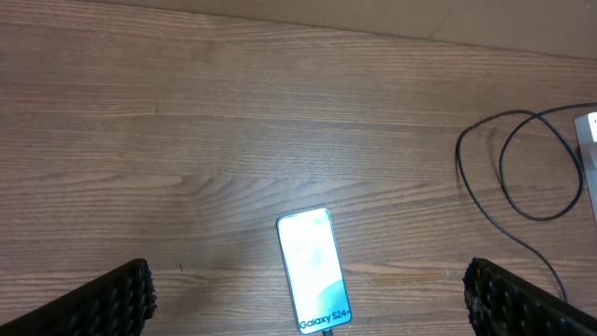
| the spot at (85, 111) camera range | 16.2 inches |
| camera range to the spot at (304, 174) | 17.7 inches |
| distance from camera to the spot at (228, 228) | 16.4 inches |
| real distance the spot at (304, 174) to the spot at (283, 226) | 3.3 inches |
